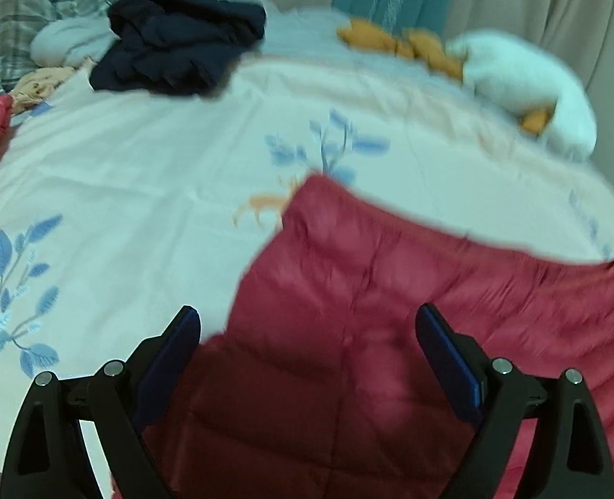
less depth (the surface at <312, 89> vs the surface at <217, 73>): The surface at <217, 73>.
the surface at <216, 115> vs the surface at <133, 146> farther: The surface at <216, 115>.
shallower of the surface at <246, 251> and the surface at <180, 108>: The surface at <246, 251>.
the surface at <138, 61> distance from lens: 0.32 metres.
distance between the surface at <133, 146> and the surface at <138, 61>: 0.18 metres.
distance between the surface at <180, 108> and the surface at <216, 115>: 0.06 metres.
